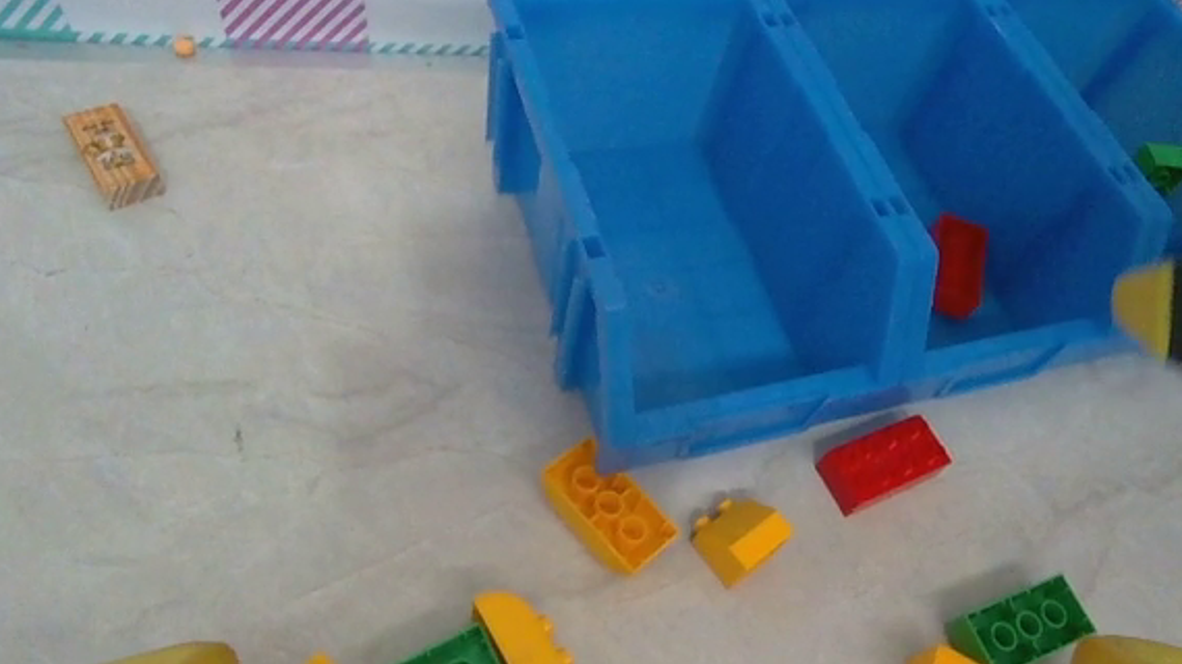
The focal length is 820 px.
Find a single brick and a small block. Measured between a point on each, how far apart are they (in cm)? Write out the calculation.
Single brick: pixel (1166, 162), depth ≈ 52.3 cm
Small block: pixel (113, 156), depth ≈ 42.8 cm
Gap across the image ≈ 62.1 cm
Depth gap = 52.3 - 42.8 = 9.5 cm
Distance = √(gap across the image² + depth gap²) = √(62.1² + 9.5²) = 62.8 cm
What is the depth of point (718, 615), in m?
0.382
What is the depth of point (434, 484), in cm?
38.8
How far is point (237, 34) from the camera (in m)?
0.521
